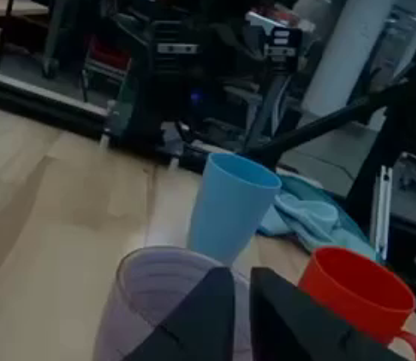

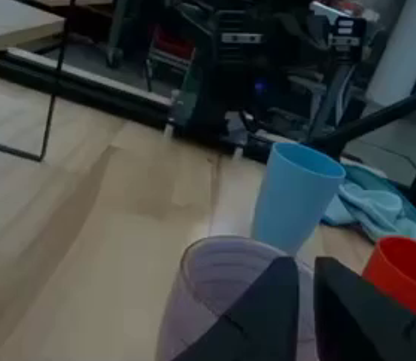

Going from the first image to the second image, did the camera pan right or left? left
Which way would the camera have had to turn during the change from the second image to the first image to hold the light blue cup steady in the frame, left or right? left
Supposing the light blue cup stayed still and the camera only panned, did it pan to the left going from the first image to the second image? yes
